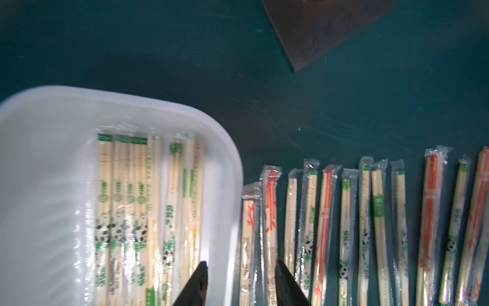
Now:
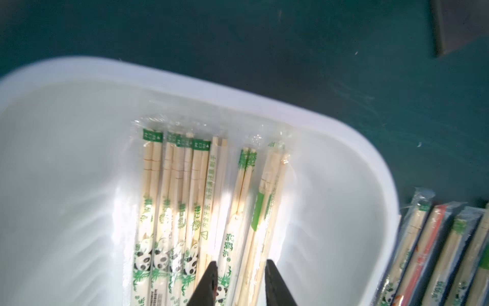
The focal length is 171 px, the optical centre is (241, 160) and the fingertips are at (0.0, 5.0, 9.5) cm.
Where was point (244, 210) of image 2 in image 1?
[178, 186]
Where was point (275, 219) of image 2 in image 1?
[203, 190]
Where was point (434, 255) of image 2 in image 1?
[336, 209]
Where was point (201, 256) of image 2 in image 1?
[148, 226]
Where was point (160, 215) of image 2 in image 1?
[114, 195]
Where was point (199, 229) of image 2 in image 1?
[145, 203]
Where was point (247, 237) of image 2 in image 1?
[182, 206]
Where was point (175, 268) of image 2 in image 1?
[128, 237]
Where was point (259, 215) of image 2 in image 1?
[186, 188]
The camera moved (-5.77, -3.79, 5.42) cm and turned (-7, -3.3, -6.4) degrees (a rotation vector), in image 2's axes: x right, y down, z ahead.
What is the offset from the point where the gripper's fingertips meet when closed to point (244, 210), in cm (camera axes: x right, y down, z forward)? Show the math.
Match in image 1: (178, 186)
Lens distortion: small
Without the rotation = (178, 186) rotated by (7, 3.3, 6.4) degrees = (188, 158)
Parallax in x = 188 − 244 = -56 px
Pixels from centre = 188 − 241 = -53 px
Depth = (focal length × move right − pixels from centre × move ahead) ÷ parallax = (171 × (-5.77) − (-53) × 5.42) ÷ (-56) = (-986.67 − (-287.26)) ÷ (-56) = -699.41 ÷ (-56) = 12.5 cm
Right of the camera ≈ 0.2 cm
Down from the camera ≈ 3.4 cm
Offset = (right, down, depth) − fingertips = (0.2, 3.4, 12.5) − (0.0, 5.0, 9.5) = (0.2, -1.6, 3.0) cm
Would the fingertips close on that exact spot? no
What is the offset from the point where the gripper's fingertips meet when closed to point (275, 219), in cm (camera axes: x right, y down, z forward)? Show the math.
Match in image 1: (203, 190)
Lens distortion: small
Without the rotation = (203, 190) rotated by (7, 3.3, 6.4) degrees = (212, 165)
Parallax in x = 212 − 275 = -63 px
Pixels from centre = 212 − 241 = -29 px
Depth = (focal length × move right − pixels from centre × move ahead) ÷ parallax = (171 × (-5.77) − (-29) × 5.42) ÷ (-63) = (-986.67 − (-157.18)) ÷ (-63) = -829.49 ÷ (-63) = 13.2 cm
Right of the camera ≈ 2.6 cm
Down from the camera ≈ 4.3 cm
Offset = (right, down, depth) − fingertips = (2.6, 4.3, 13.2) − (0.0, 5.0, 9.5) = (2.6, -0.7, 3.7) cm
Would the fingertips close on that exact spot? no
